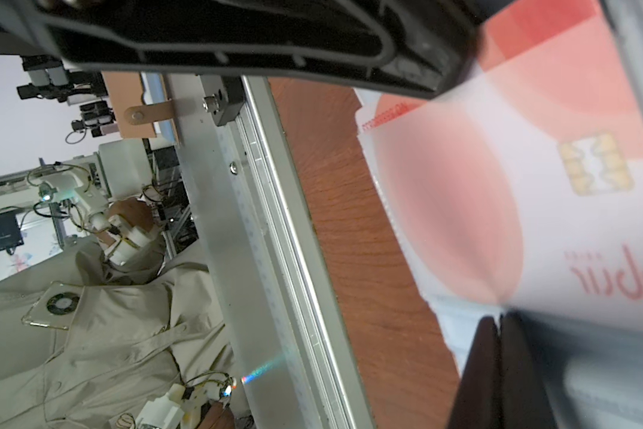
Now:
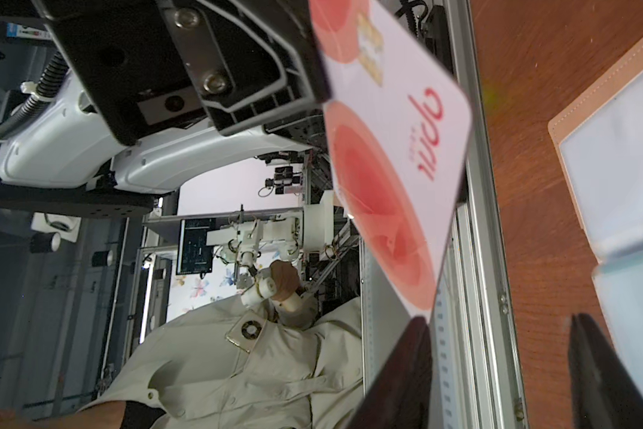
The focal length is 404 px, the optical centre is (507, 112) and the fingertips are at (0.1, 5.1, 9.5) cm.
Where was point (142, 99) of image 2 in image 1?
out of view
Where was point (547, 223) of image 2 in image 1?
[323, 109]
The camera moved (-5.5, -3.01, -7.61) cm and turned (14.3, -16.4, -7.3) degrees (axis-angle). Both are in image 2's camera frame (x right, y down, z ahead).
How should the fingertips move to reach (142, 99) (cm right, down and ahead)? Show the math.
Same point in image 1: out of view, so can't triangulate
Depth by eye ~ 15.6 cm
Right of the camera = (x - centre x) * depth / focal length = (142 - 507) * 15.6 / 404 = -14.1 cm
Down from the camera = (y - centre y) * depth / focal length = (99 - 112) * 15.6 / 404 = -0.5 cm
From the fingertips = (right, down, depth) - fingertips = (-14.1, -0.5, 15.6) - (0.1, 5.1, 9.5) = (-14.2, -5.6, 6.1) cm
Between the fingers? no
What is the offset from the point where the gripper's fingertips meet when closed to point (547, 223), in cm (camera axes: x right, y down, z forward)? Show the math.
Same point in image 1: (323, 109)
Lens distortion: small
Without the rotation = (323, 109) rotated by (-14.3, 16.4, 7.3) degrees = (443, 193)
Parallax in x = 443 - 547 = -104 px
Pixels from centre = 443 - 507 = -64 px
Depth = (focal length * move right - pixels from centre * move ahead) / parallax = (404 * (-5.5) - (-64) * (-7.61)) / (-104) = (-2222 - 487.04) / (-104) = -2709.04 / (-104) = 26.0 cm
Right of the camera ~ 2.6 cm
Down from the camera ~ 6.7 cm
From the fingertips = (right, down, depth) - fingertips = (2.6, 6.7, 26.0) - (0.1, 5.1, 9.5) = (2.5, 1.6, 16.5) cm
Between the fingers? no
